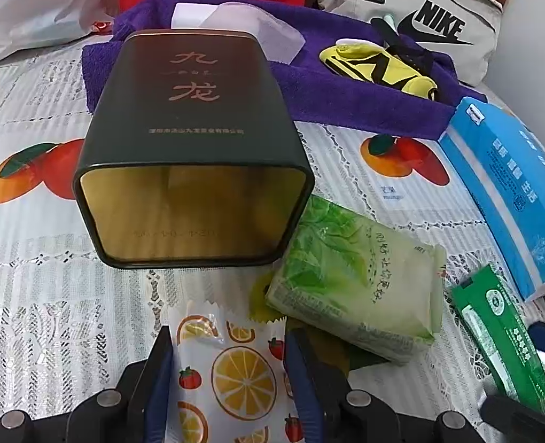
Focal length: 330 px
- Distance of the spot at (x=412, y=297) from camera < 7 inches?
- Yes
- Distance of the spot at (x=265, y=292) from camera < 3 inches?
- No
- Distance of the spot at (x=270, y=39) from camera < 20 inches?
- Yes
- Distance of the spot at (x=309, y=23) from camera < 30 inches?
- Yes
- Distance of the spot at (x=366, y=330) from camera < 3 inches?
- No
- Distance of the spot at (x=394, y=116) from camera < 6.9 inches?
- No
